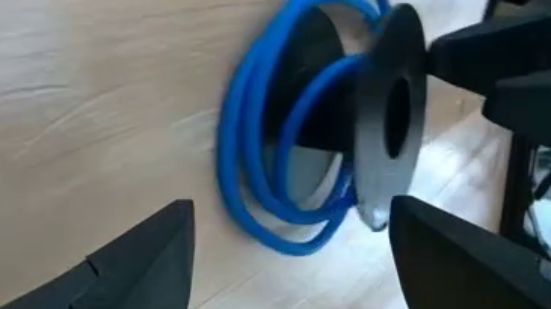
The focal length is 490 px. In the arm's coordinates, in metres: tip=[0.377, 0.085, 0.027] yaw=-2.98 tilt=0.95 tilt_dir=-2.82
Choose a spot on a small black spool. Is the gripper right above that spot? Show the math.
Small black spool: at (381, 130)
Going straight down, the gripper lands at: (164, 187)
Offset right in the image ≈ 0.055 m
Offset up in the image ≈ 0.011 m
Image right, in the arm's axes = (cos(yaw), sin(yaw)) = (cos(-2.98), sin(-2.98)) = (-0.987, -0.161)
Image up, in the arm's axes = (-sin(yaw), cos(yaw)) = (0.161, -0.987)
Move = offset right × image right + offset up × image up = 0.055 × (-0.987, -0.161) + 0.011 × (0.161, -0.987) = (-0.053, -0.020) m
New position = tip + move = (0.377, 0.085) + (-0.053, -0.020) = (0.324, 0.065) m
Length of the move = √((-0.053)² + (-0.020)²) = 0.057 m
Lined up (within 0.02 m)? 0.057 ≥ 0.02, so no
